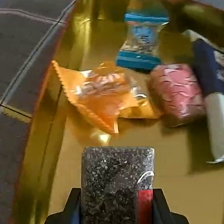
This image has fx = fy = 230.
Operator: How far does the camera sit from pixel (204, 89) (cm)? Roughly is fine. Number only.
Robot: 17
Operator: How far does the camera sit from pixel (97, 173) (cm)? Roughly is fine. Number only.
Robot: 10
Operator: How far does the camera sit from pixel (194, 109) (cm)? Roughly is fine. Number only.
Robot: 17
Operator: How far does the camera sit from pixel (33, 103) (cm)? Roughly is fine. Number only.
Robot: 18
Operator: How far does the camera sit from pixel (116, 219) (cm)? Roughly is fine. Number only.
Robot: 10
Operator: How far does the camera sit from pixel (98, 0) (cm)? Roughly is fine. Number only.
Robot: 20
